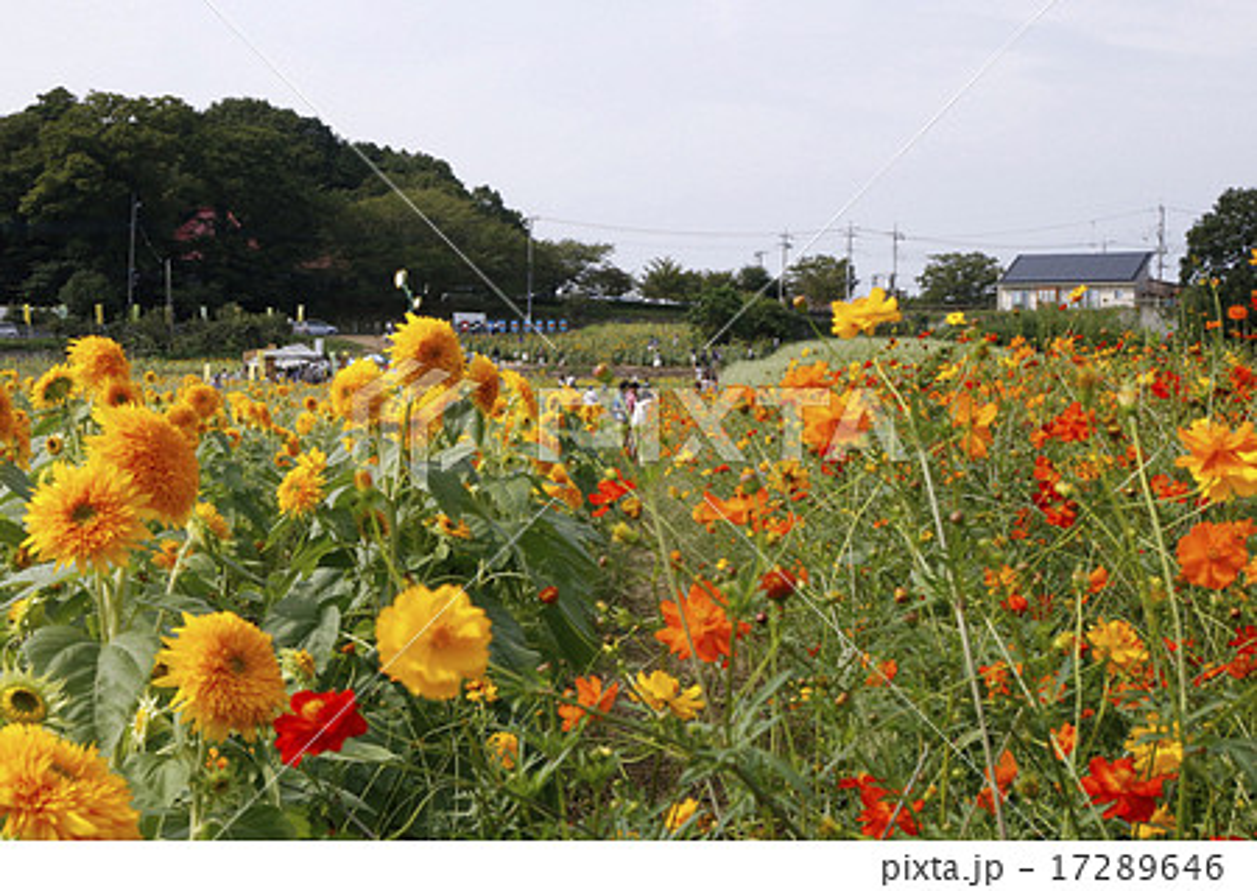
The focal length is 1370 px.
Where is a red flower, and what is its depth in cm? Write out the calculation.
Pixel: (1124, 789)
Edges: (1088, 775), (1155, 803)
Apparent size = √((1155 − 1088)² + (803 − 775)²) = 73 px
True size ≈ 5.8 cm
Distance from the camera = focal length × true size ÷ apparent size = 1370 × 5.8 ÷ 73 = 108.8 cm
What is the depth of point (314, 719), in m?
1.086
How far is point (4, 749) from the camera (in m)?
1.022
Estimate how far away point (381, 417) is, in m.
1.292
